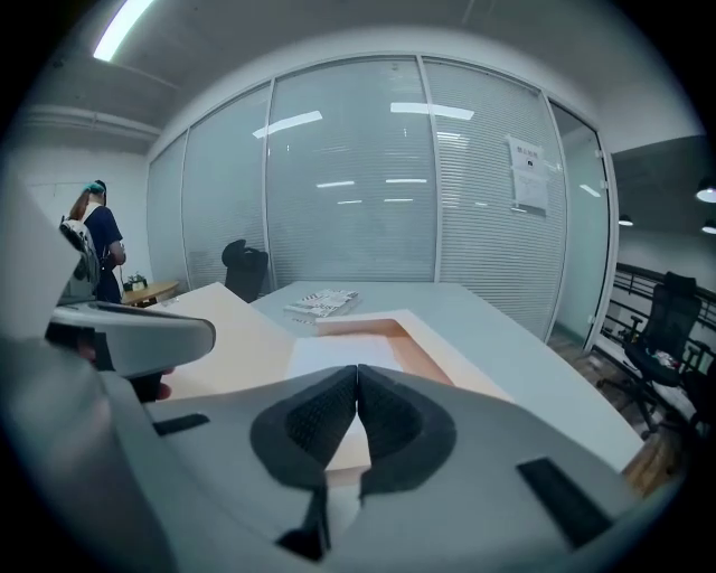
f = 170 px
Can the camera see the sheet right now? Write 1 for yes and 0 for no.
1
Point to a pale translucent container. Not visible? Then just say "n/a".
n/a
